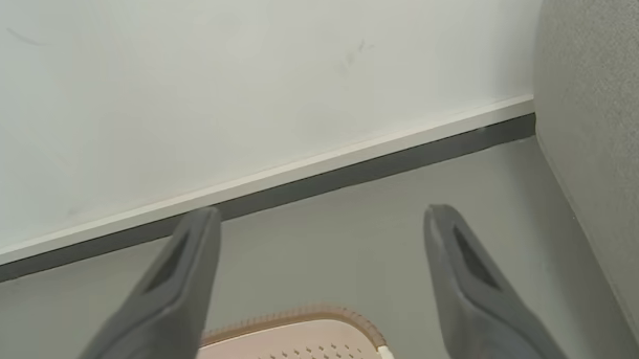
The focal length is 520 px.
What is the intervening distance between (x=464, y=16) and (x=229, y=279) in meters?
0.46

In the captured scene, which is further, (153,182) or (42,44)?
(153,182)

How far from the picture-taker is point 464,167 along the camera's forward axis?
27.98 inches

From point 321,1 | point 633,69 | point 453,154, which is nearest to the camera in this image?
point 633,69

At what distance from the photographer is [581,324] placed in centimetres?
51.2

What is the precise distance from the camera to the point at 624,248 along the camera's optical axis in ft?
1.19

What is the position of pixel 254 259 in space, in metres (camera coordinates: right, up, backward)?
(-0.093, -0.113, -0.736)

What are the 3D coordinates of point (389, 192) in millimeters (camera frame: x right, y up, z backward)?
(98, -18, -731)

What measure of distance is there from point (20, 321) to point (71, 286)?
0.09 m

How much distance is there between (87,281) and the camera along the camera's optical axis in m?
0.82

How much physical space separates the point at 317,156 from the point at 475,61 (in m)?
0.25

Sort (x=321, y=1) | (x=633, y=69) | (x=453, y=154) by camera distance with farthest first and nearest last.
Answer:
1. (x=453, y=154)
2. (x=321, y=1)
3. (x=633, y=69)

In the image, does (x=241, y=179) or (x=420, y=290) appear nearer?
(x=420, y=290)

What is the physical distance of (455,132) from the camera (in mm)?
698

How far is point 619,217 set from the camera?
0.36 meters

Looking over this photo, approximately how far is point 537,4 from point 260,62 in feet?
1.10

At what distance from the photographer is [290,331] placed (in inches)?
18.99

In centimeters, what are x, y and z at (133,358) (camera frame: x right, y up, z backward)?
(-2.8, -2.7, -7.9)

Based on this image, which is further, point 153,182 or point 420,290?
point 153,182

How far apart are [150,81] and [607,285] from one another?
0.57 metres

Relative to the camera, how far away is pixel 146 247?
82.5 cm

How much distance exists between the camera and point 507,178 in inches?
26.40
